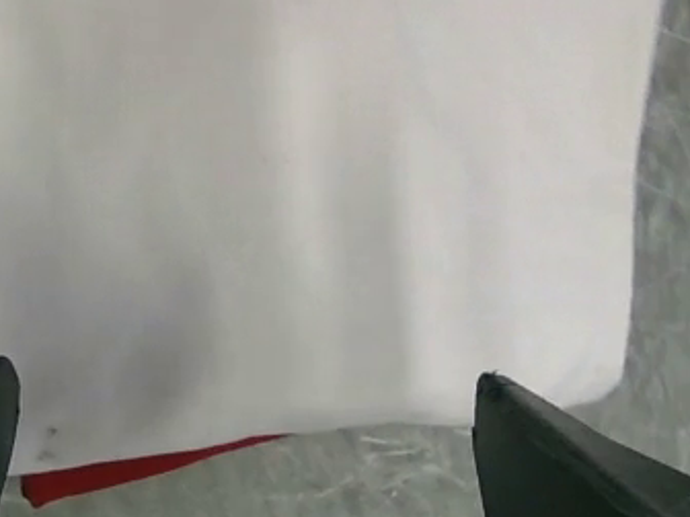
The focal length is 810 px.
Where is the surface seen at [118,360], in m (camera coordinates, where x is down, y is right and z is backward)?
(0.031, -0.070, -0.241)

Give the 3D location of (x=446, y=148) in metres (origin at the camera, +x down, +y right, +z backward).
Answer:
(-0.037, 0.034, -0.280)

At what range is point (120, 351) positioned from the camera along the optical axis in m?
0.241

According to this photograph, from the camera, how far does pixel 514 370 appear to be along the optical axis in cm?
30.6

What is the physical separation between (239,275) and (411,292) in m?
0.063

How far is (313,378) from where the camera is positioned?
0.274 metres

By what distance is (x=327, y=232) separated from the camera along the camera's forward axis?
0.874ft

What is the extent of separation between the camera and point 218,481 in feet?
1.131

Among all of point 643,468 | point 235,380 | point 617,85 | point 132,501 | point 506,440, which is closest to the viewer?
point 643,468

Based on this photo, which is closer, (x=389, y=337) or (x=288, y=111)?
(x=288, y=111)

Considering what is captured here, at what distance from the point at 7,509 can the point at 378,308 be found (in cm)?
16.7

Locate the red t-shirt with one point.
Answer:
(146, 464)

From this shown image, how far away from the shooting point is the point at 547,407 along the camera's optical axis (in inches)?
5.07

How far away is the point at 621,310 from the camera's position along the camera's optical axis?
32.2cm

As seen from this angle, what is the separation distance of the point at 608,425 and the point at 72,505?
0.971 ft

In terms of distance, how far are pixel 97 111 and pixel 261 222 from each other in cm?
6.1

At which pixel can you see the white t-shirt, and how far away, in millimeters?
[280, 103], 251 millimeters

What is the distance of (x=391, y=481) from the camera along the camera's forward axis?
39.2 cm

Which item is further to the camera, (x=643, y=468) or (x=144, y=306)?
(x=144, y=306)
